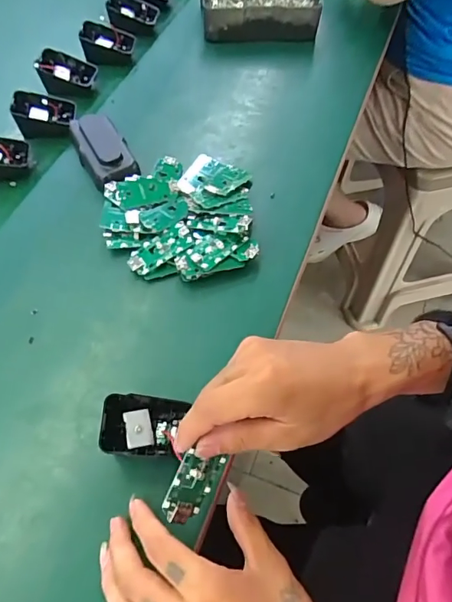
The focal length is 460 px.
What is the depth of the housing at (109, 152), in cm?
50.4
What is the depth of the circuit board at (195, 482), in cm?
30.5
